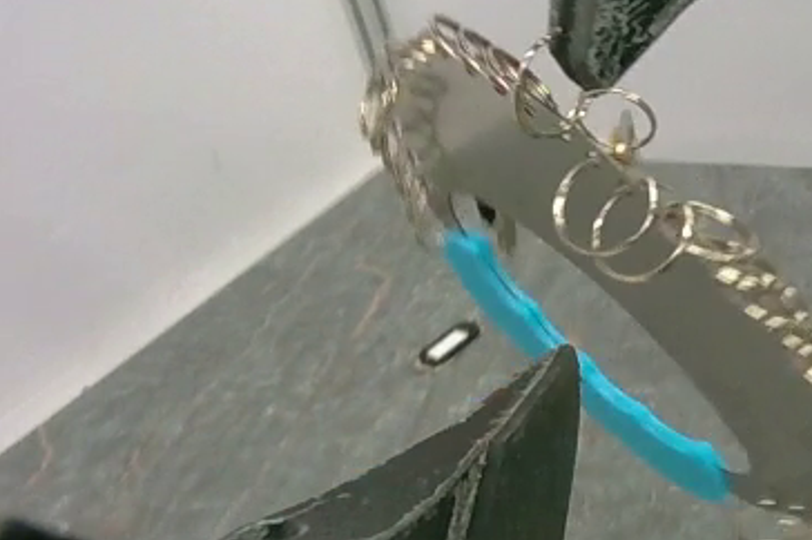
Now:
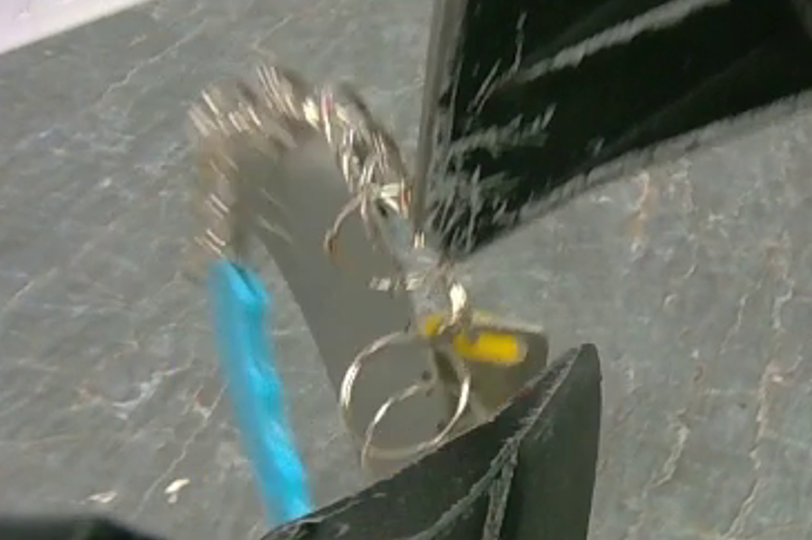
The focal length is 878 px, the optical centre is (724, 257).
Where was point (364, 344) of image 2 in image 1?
moved
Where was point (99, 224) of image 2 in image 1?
[272, 445]
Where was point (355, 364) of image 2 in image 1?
moved
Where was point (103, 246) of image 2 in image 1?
[279, 462]
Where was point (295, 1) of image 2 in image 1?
[384, 219]
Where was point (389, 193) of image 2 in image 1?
moved
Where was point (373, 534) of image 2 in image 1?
on the gripper
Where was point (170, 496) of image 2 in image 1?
out of view
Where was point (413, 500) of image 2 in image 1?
on the gripper
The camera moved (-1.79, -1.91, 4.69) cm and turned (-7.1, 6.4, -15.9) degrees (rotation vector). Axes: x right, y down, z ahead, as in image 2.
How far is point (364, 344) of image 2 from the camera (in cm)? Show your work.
Same point in image 1: it moved, so can't triangulate
Depth by eye: about 16.7 cm
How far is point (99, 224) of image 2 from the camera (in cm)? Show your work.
Same point in image 1: (272, 445)
Lens distortion: too large to triangulate
Depth by eye: about 46.3 cm
